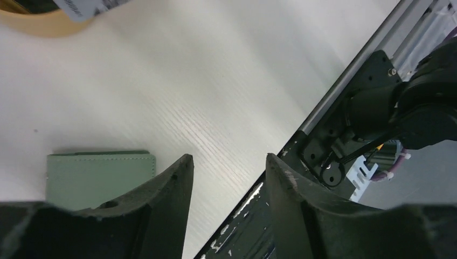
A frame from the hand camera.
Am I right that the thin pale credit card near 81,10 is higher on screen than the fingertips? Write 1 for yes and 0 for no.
1.
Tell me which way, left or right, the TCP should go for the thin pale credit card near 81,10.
The answer is left.
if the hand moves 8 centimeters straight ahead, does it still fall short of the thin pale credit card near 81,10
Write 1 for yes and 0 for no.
0
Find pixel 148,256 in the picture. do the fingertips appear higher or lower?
In the picture, the fingertips appear higher than pixel 148,256.
